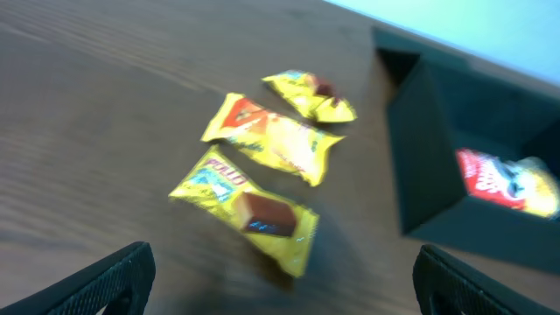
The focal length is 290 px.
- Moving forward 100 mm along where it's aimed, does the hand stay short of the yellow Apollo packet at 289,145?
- yes
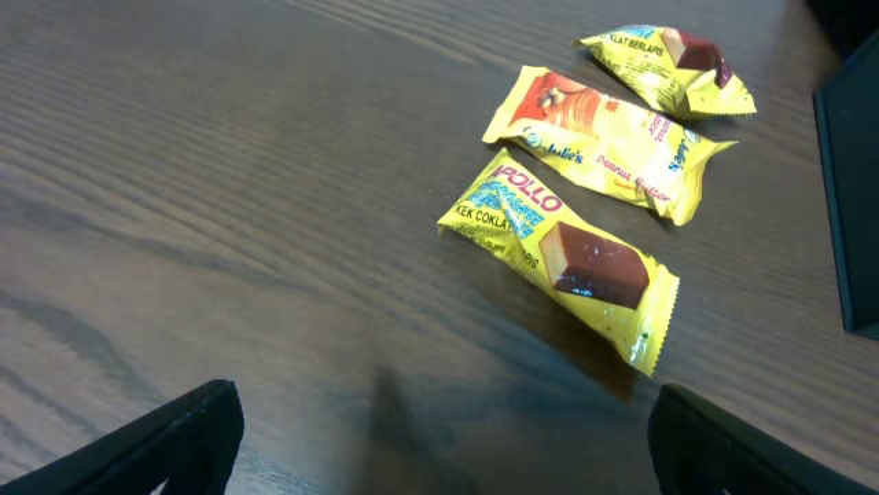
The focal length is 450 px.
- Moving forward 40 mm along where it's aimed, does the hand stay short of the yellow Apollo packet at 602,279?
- yes
